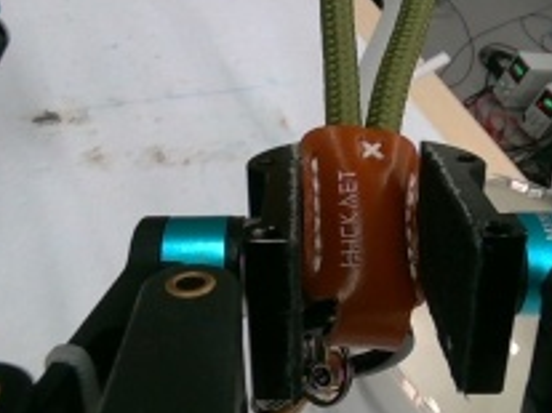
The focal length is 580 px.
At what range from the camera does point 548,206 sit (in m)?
0.271

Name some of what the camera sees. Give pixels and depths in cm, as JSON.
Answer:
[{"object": "key fob", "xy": [356, 233], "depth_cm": 10.9}]

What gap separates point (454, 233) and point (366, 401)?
212 mm

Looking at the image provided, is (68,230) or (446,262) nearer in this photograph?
(446,262)

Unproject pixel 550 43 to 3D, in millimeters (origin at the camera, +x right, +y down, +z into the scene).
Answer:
(1024, -605, 2107)

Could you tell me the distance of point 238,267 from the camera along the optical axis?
0.091 metres

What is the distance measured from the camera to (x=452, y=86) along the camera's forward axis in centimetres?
175.0

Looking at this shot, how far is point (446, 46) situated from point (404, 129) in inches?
62.18

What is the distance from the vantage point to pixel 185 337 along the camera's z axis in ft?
0.214

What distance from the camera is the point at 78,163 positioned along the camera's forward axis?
353 millimetres

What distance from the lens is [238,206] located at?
36.3 centimetres

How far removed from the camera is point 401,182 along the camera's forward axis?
115 millimetres

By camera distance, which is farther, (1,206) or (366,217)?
(1,206)

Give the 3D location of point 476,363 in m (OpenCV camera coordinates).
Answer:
(0.031, 0.025, 0.088)

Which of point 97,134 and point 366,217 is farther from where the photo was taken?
point 97,134

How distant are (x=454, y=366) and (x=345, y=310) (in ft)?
0.076

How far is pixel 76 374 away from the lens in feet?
0.236

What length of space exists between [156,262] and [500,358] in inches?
2.18
